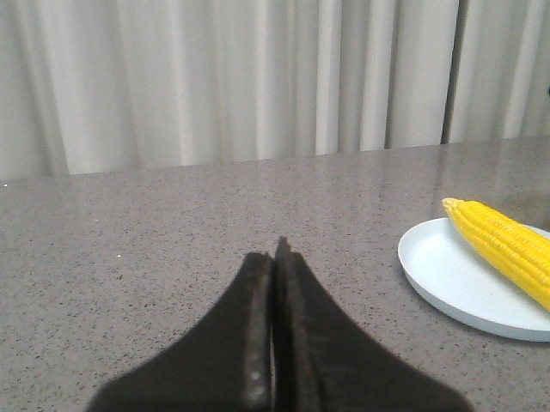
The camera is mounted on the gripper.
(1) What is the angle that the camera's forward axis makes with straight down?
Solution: 65 degrees.
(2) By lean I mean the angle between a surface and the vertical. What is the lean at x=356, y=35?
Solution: 4 degrees.
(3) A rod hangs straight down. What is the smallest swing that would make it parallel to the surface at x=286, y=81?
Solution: 0 degrees.
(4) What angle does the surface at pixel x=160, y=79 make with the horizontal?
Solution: 89 degrees.
